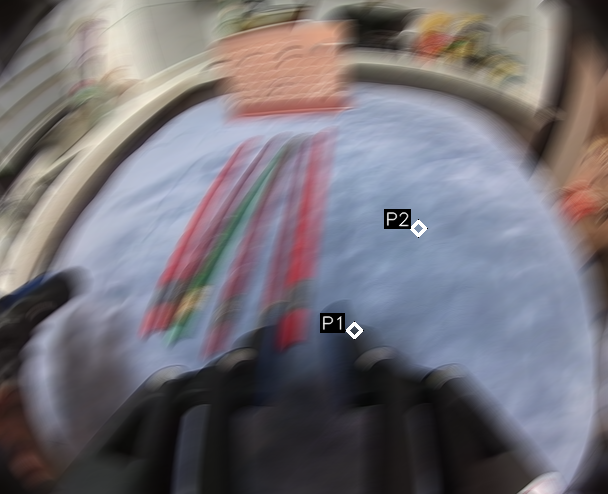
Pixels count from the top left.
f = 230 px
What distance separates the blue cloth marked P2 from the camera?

6.6 inches.

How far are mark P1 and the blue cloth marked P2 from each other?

About 4.3 inches.

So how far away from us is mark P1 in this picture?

It's roughly 3.8 inches from the lens.

